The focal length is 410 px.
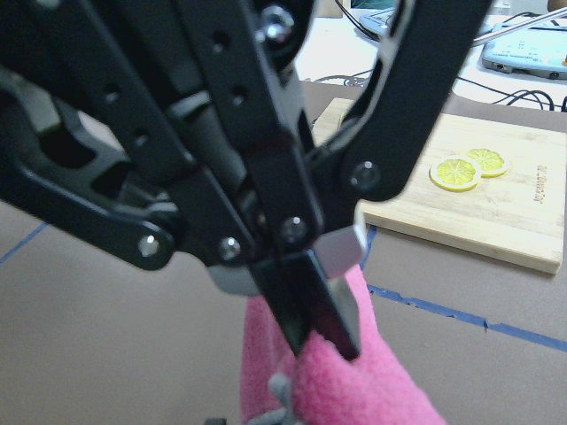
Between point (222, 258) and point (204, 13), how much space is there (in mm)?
53

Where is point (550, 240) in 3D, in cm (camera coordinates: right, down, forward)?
(26.9, 3.0, 41.3)

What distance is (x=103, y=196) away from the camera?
3.72 inches

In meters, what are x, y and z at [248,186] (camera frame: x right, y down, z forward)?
(-0.008, -0.006, 0.093)

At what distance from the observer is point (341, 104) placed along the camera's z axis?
0.64m

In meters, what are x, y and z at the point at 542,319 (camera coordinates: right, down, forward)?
(0.232, 0.097, 0.367)

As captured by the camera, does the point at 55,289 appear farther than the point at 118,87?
Yes

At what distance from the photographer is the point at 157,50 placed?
0.240ft

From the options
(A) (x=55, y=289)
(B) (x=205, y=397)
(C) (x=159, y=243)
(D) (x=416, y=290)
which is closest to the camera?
(C) (x=159, y=243)

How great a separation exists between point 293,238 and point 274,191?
13 millimetres

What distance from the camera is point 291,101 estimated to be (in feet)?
0.29

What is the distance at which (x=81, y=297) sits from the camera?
435 mm

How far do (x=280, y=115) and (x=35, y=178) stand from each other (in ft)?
0.18

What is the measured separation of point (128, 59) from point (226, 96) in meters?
0.02

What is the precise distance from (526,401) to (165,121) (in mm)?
361

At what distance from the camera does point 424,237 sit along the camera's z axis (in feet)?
1.46

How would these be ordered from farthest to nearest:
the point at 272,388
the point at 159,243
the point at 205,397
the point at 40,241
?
the point at 40,241
the point at 205,397
the point at 272,388
the point at 159,243

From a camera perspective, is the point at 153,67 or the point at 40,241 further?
the point at 40,241

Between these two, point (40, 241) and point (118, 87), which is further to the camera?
point (40, 241)

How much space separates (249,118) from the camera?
0.254ft

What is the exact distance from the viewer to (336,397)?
0.11m

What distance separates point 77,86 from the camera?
3.01 inches

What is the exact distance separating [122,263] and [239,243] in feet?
1.35
